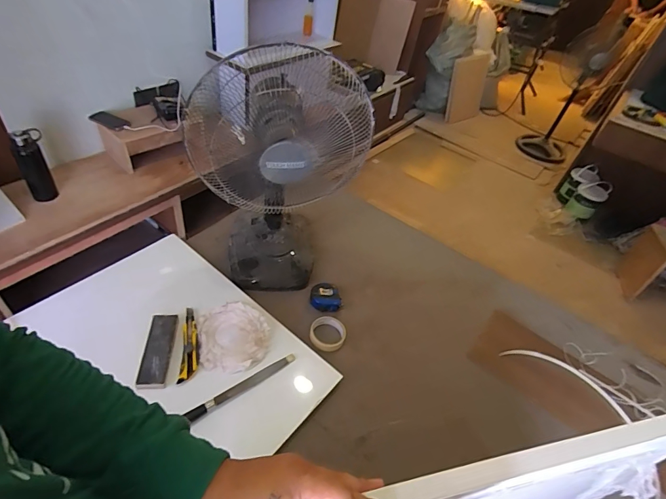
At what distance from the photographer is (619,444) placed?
434mm

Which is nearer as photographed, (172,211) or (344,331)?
(344,331)

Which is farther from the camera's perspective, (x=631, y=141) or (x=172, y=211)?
(x=631, y=141)

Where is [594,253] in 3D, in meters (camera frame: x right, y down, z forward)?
(1.486, 0.020, 2.266)

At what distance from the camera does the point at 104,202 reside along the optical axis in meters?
1.514

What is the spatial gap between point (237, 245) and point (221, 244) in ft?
0.172

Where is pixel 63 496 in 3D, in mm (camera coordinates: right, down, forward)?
(-202, 185, 276)

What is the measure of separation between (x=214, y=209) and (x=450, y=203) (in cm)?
145.5

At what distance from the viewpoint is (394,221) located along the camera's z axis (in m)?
1.250

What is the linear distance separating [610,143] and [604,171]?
0.253 metres

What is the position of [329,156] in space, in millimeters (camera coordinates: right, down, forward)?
(-9, -199, 816)

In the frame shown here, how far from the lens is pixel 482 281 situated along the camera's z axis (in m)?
1.139

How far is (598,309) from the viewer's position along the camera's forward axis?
68.60 inches

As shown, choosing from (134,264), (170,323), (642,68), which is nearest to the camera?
(170,323)

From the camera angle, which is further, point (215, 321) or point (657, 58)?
point (657, 58)

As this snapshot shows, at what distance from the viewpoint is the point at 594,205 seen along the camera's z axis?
2.418 meters

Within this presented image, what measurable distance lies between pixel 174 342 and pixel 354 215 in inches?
26.57

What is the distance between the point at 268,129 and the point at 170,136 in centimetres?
96.9

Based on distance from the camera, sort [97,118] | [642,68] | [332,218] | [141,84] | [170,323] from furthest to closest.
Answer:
[642,68], [141,84], [97,118], [332,218], [170,323]

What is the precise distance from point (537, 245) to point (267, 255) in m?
1.746

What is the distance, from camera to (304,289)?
105.6cm

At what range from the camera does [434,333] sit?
1043mm

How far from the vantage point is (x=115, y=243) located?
185.3cm
